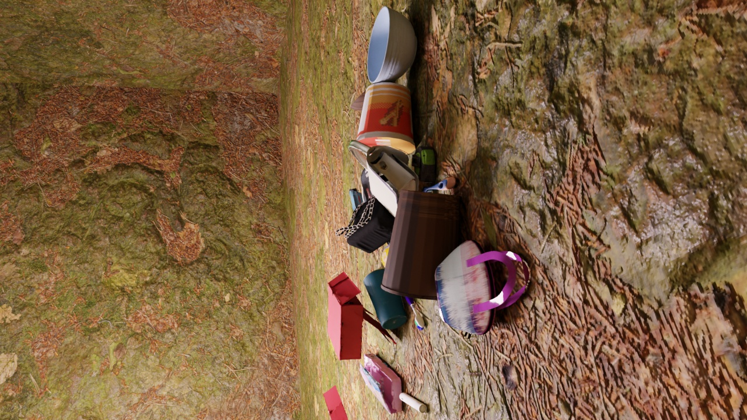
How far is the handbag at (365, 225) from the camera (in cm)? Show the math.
Opposite edges: (384, 206), (349, 245)
Actual size parallel to the image plane ≈ 11.4 cm
Size in the image = √((384 − 349)² + (245 − 206)²) = 52 px
Focal length ≈ 540 px
Depth = focal length × actual size / size in the image = 540 × 11.4 / 52 = 118.4 cm
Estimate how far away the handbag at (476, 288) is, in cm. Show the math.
Opposite edges: (513, 252), (445, 322)
Actual size parallel to the image plane ≈ 14.1 cm
Size in the image = √((513 − 445)² + (322 − 252)²) = 98 px
Depth = focal length × actual size / size in the image = 540 × 14.1 / 98 = 77.7 cm
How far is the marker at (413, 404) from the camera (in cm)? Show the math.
Opposite edges: (399, 394), (427, 411)
Actual size parallel to the image plane ≈ 6.9 cm
Size in the image = √((427 − 399)² + (411 − 394)²) = 33 px
Depth = focal length × actual size / size in the image = 540 × 6.9 / 33 = 112.9 cm
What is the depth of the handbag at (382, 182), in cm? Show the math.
Opposite edges: (356, 140), (395, 215)
Actual size parallel to the image plane ≈ 16.6 cm
Size in the image = √((395 − 356)² + (215 − 140)²) = 85 px
Depth = focal length × actual size / size in the image = 540 × 16.6 / 85 = 105.5 cm
